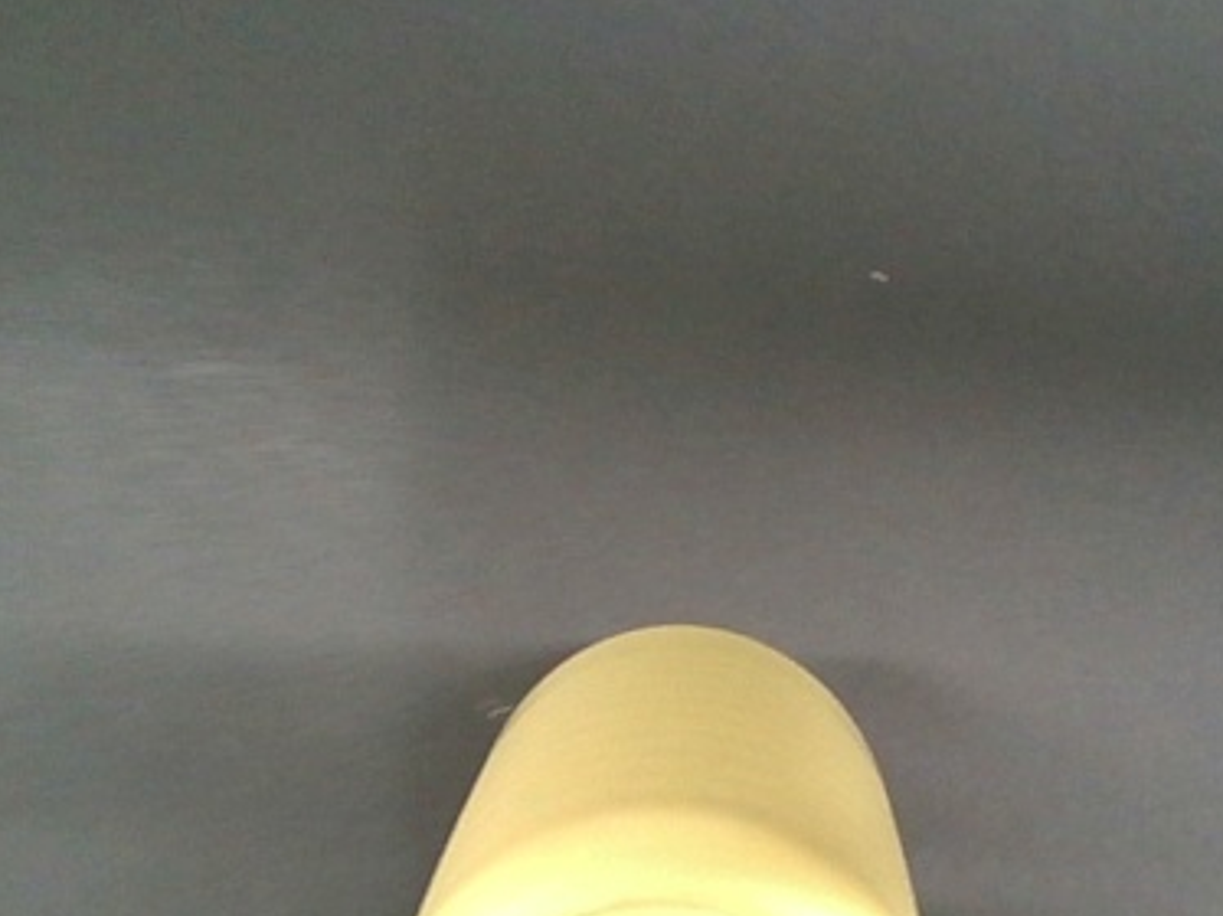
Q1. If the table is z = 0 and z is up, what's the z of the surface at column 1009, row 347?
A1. 0.0 centimeters

